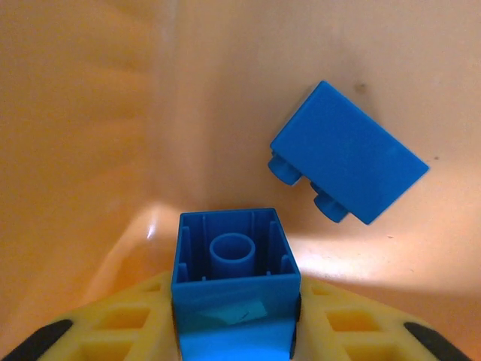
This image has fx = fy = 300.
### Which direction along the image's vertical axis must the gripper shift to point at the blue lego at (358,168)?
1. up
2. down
1

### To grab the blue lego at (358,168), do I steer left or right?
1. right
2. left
1

